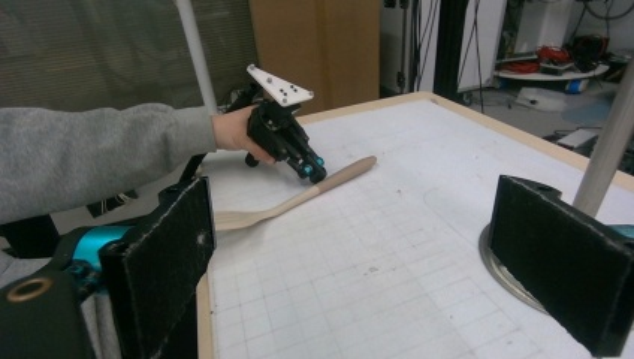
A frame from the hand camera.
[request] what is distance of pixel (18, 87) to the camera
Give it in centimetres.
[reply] It's 214.7 centimetres away.
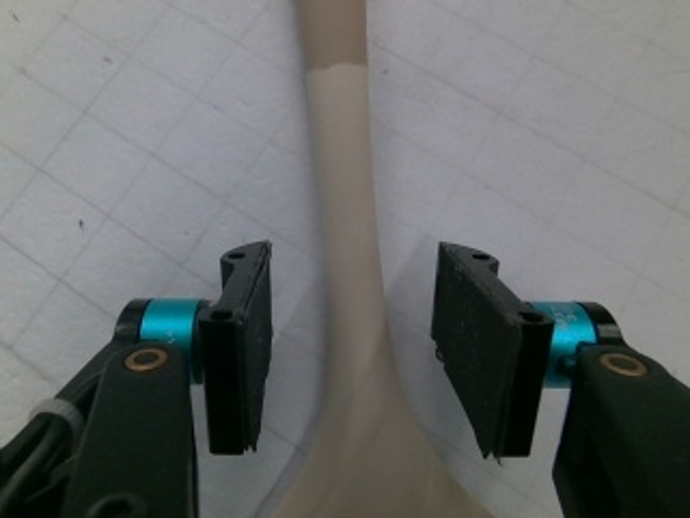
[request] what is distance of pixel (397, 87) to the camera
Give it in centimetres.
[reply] It's 12.5 centimetres away.
